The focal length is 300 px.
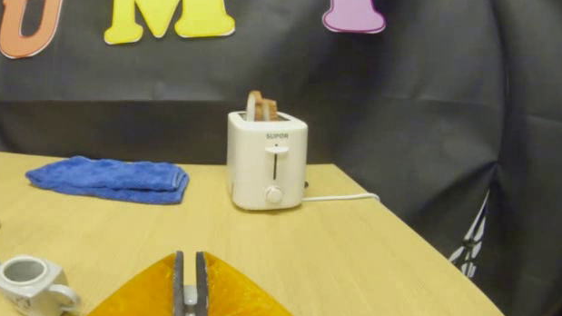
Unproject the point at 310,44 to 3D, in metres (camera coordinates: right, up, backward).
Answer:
(0.083, 0.291, -0.626)

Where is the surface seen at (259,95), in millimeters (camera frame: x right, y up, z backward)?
(-40, 137, -552)

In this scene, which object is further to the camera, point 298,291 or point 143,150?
point 143,150

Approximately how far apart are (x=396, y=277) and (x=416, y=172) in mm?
471

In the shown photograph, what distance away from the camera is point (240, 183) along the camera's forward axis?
19.25 inches

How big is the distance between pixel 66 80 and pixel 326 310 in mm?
839

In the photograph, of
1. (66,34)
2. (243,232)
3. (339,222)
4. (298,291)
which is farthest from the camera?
(66,34)

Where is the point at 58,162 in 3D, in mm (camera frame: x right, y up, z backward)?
(-529, -25, -546)

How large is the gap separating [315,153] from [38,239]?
2.103 feet

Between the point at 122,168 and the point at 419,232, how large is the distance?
0.811 metres

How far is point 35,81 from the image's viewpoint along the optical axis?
0.593m

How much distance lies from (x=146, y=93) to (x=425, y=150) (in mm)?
738

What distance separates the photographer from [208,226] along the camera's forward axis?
432 millimetres

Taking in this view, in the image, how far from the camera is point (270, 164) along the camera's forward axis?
471 mm

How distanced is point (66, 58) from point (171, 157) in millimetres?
451

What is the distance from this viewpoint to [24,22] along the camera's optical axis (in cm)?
54.1

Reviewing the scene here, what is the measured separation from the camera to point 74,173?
1.712 feet

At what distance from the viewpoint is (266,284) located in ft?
0.984

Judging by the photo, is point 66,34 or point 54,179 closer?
point 54,179

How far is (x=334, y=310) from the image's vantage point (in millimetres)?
256

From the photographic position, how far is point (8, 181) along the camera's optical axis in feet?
1.455

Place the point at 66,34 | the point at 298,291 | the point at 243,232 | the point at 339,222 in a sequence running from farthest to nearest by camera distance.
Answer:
the point at 66,34
the point at 339,222
the point at 243,232
the point at 298,291

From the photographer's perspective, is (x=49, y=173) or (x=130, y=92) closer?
(x=49, y=173)
